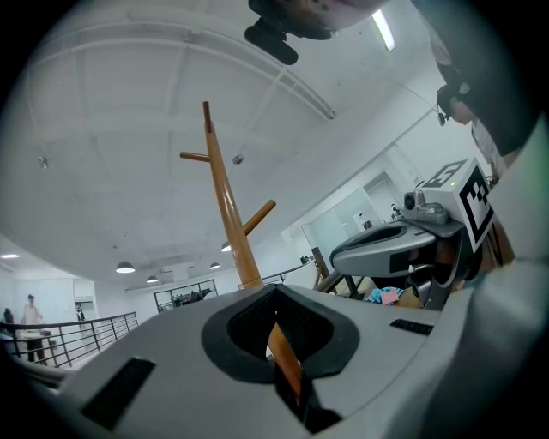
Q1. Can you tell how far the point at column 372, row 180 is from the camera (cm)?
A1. Roughly 346.6 centimeters from the viewpoint.

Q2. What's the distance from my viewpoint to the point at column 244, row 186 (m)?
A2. Maybe 3.447 meters.

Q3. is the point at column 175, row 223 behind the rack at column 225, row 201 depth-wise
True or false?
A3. True.

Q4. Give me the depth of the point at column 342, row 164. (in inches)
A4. Looks like 91.8 inches.

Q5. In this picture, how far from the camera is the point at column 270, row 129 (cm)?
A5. Its depth is about 226.9 centimeters.

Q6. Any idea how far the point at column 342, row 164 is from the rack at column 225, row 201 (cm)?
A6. About 280.1 centimeters apart.

